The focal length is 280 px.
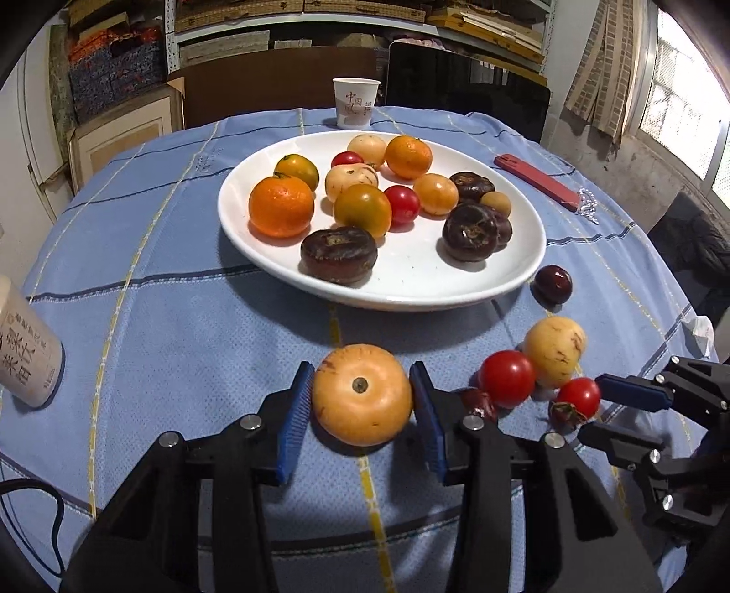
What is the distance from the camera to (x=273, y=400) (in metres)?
0.091

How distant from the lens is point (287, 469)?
0.222 feet

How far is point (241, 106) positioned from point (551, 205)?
3.771ft

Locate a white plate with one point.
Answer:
(456, 292)

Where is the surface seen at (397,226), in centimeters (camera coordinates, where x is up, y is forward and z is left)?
(5.5, 20.3, -2.7)

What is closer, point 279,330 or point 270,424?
point 270,424

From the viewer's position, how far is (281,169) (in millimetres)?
191

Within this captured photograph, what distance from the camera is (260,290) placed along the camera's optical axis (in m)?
0.166

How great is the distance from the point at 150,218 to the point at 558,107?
1.902m

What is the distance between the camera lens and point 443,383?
13.7 centimetres

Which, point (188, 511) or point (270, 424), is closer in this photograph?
point (188, 511)

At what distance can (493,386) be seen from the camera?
0.118m

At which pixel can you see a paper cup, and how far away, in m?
[356, 103], 0.338 m

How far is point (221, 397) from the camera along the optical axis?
0.122 m

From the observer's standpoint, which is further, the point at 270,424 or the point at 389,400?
the point at 389,400

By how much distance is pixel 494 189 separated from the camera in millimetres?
228

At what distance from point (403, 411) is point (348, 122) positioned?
0.413 metres

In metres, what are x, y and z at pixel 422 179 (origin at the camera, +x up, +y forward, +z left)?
(0.097, 0.207, -0.049)

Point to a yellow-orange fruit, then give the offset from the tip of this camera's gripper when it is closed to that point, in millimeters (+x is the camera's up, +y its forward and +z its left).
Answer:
(363, 395), offset (-1, -28, -1)

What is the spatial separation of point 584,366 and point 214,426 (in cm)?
23.0
